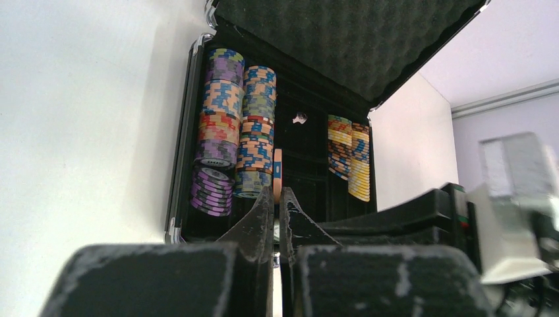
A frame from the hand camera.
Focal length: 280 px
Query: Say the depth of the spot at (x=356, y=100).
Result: 16.9 inches or so.
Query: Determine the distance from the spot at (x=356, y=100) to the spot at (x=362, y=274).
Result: It's about 16.7 inches.
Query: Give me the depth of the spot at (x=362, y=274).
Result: 1.2 inches or so.
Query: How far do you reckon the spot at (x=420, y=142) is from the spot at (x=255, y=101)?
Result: roughly 20.2 inches
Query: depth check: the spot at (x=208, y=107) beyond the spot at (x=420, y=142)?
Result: nope
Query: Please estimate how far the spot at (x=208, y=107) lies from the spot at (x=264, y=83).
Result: Somewhere around 2.8 inches.
